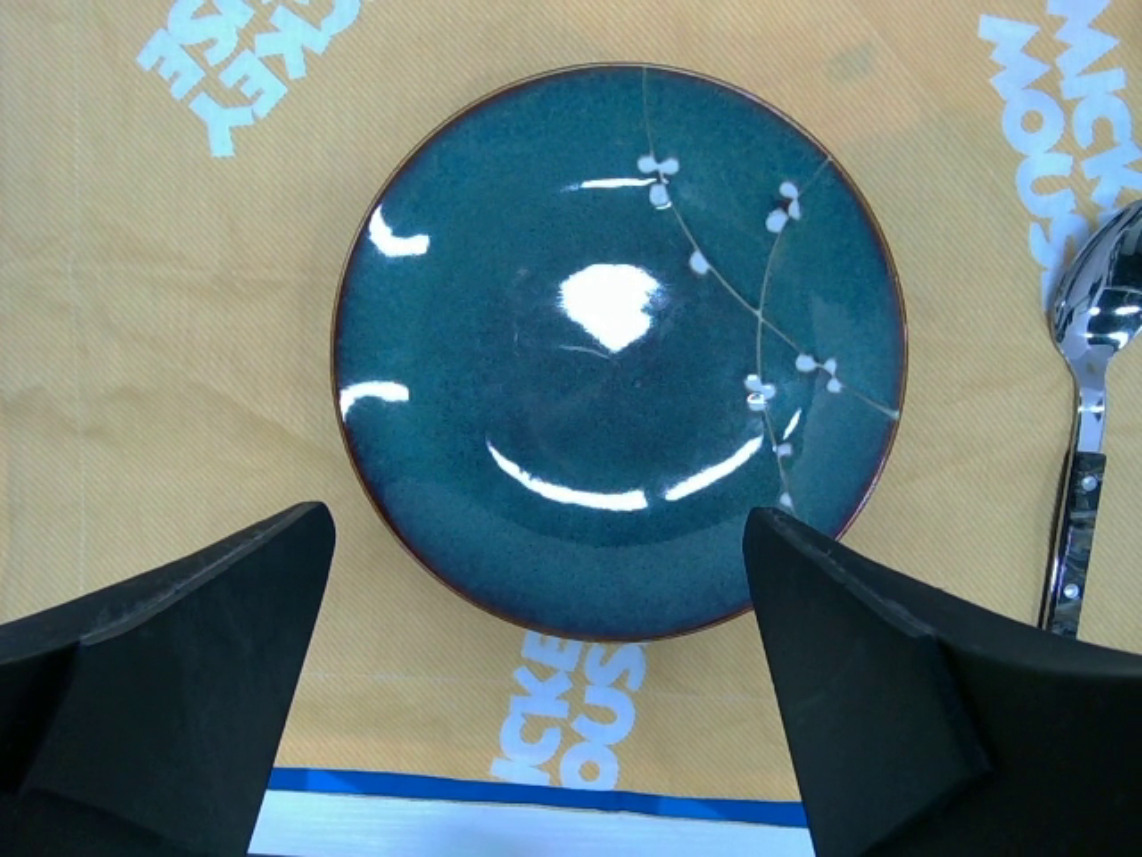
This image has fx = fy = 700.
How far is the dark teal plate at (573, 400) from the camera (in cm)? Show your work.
True size ≈ 21.1 cm
Opposite edges: (395, 529), (840, 168)
Size in the image = √((840 − 395)² + (529 − 168)²) = 573 px
Depth = focal length × true size / size in the image = 700 × 21.1 / 573 = 25.8 cm
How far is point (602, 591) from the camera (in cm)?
27.3
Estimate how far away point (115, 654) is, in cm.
7.8
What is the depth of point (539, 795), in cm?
30.0
